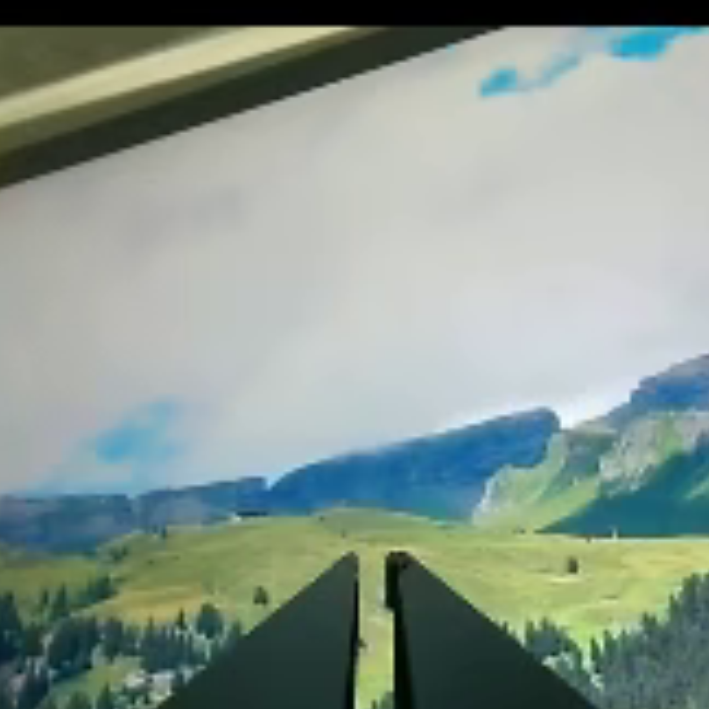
**Question:** I'd like the distance from the camera to the spot at pixel <282, 282>.
A. 10.4 cm
B. 36.1 cm
C. 19.4 cm
D. 67.2 cm
**Answer:** D.

**Question:** Is the spot at pixel <295, 207> less than 100 cm from the camera?
A. No
B. Yes
**Answer:** B.

**Question:** Depth to the spot at pixel <326, 277>, please.
A. 127.7 cm
B. 34.3 cm
C. 66.2 cm
**Answer:** C.

**Question:** From this vantage point, how far off is the spot at pixel <417, 94>?
A. 73.5 cm
B. 135.8 cm
**Answer:** A.

**Question:** Camera distance of the spot at pixel <544, 142>?
A. 314.8 cm
B. 66.9 cm
C. 145.1 cm
D. 30.8 cm
**Answer:** B.

**Question:** Between the spot at pixel <295, 207> and the spot at pixel <326, 277>, how far is it?
A. 7.2 cm
B. 13.0 cm
**Answer:** A.

